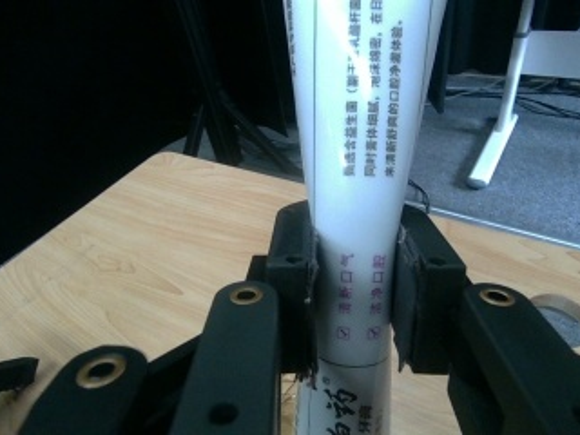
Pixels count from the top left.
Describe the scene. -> A black gripper holds a white tube with Chinese writing upright over a light wooden table. Behind the table there is a grey floor with cables and a white stand leg, and the area on the left is dark.
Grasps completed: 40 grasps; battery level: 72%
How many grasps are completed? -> 40 grasps have been completed.
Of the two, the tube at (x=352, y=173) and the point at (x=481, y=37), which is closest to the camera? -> the tube at (x=352, y=173)
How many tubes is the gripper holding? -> Just one
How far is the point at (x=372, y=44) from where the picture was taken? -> 7.1 cm
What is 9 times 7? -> It is 63
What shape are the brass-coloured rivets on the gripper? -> Round
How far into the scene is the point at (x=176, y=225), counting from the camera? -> 47.6 cm
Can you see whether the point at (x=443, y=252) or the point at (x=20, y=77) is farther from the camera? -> the point at (x=20, y=77)
